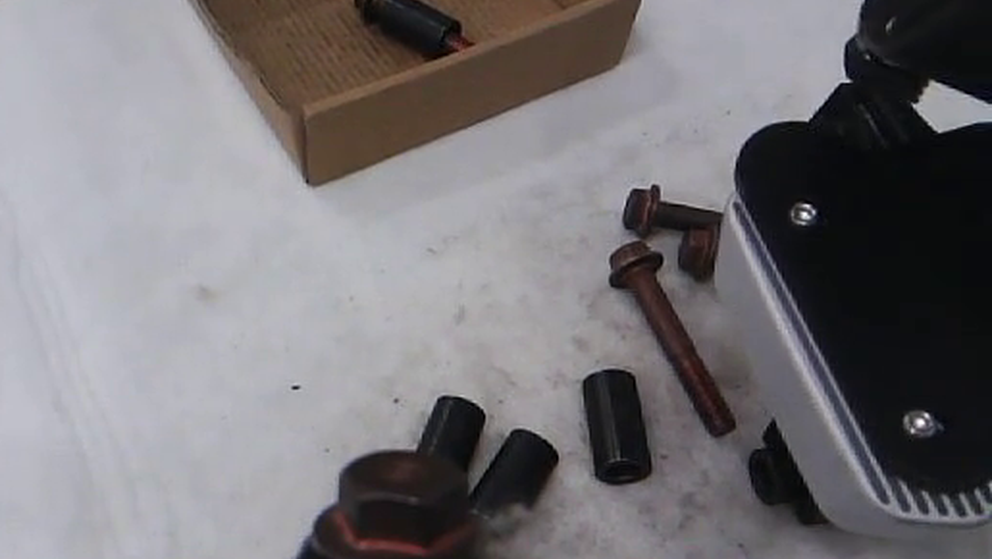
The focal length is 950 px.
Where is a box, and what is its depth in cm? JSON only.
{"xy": [476, 83], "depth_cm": 37.6}
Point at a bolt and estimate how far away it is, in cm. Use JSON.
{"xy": [395, 500], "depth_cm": 10.5}
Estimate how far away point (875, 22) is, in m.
0.187
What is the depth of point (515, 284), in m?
0.352
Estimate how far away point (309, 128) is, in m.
0.351
